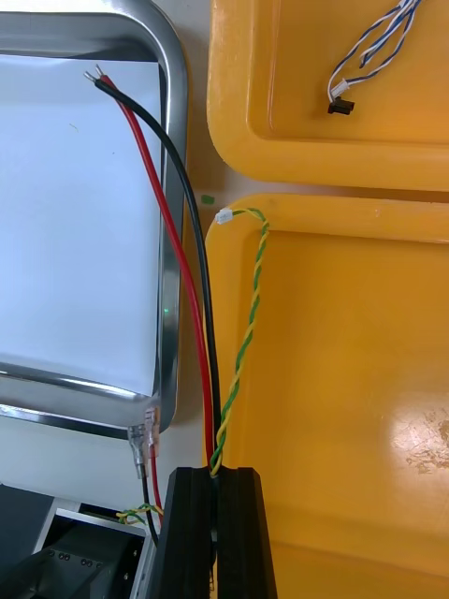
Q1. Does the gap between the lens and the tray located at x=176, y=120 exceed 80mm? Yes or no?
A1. Yes.

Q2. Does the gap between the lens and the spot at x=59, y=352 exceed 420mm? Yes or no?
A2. No.

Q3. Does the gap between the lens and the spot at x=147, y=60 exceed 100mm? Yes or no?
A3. Yes.

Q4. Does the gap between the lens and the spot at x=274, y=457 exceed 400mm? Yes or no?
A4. No.

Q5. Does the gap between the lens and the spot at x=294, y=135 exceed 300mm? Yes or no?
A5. No.

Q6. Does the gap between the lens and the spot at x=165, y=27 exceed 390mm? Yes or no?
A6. No.

